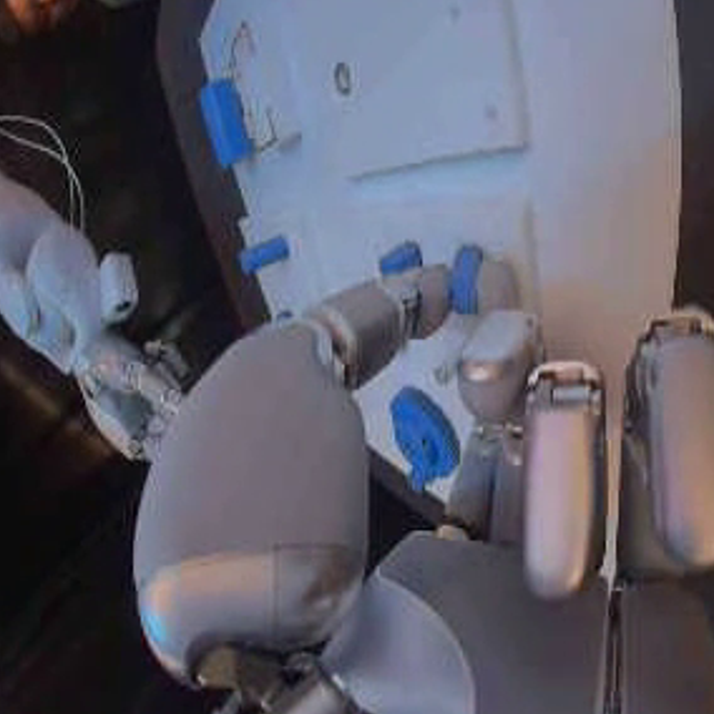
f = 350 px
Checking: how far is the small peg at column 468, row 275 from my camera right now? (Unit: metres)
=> 0.123m
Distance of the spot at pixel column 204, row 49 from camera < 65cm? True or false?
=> true
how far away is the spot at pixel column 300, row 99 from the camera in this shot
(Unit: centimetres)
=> 18.4cm
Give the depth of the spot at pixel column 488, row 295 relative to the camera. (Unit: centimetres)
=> 11.7cm
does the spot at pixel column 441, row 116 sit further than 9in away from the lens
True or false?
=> false
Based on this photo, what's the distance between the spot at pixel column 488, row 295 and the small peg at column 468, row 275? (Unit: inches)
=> 0.4in
